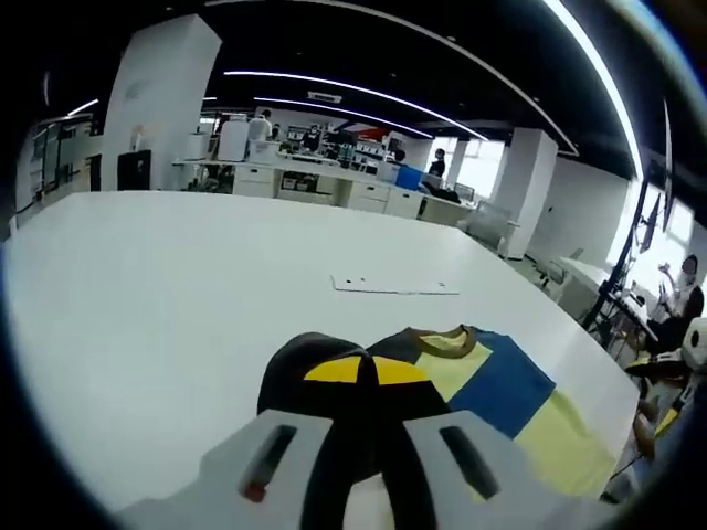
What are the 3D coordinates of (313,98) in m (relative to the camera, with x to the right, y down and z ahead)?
(-1.386, -4.364, 5.123)

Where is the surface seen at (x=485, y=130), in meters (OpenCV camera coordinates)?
(3.115, -3.320, 4.745)

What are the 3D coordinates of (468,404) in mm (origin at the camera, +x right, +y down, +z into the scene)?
(131, 182, 230)

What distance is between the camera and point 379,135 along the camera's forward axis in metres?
5.546

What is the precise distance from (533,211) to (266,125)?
5.144 metres

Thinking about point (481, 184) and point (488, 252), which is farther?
point (481, 184)

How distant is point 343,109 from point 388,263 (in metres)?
6.536

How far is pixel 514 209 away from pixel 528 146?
130.9 centimetres

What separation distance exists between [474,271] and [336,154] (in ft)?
18.193

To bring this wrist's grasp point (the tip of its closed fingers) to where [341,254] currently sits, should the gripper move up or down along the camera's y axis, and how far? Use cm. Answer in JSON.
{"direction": "up", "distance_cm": 6.3}

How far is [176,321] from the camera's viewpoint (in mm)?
236

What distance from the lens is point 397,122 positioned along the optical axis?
5.800 m

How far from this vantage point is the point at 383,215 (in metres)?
1.003

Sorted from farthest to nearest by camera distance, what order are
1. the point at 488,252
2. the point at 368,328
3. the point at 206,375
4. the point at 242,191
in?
the point at 242,191 → the point at 488,252 → the point at 368,328 → the point at 206,375

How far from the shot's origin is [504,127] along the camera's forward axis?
386.3 centimetres

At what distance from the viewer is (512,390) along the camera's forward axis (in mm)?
255

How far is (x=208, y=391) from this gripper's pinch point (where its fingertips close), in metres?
0.191

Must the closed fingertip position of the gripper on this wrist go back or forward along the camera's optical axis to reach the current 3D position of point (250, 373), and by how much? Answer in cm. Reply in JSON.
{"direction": "forward", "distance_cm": 9.3}

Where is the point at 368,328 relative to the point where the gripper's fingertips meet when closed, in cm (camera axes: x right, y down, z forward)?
(0.9, 5.3, 21.9)

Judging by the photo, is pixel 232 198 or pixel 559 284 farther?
pixel 559 284

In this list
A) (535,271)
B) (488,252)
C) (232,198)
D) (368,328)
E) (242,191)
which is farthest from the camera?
(535,271)

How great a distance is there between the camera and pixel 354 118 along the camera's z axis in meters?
5.725

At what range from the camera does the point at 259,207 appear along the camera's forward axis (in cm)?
74.7

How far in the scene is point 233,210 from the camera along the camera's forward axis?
66.8 centimetres

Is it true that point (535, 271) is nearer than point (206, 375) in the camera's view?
No

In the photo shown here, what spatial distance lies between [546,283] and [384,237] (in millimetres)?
3020

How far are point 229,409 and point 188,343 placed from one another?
10.6 cm
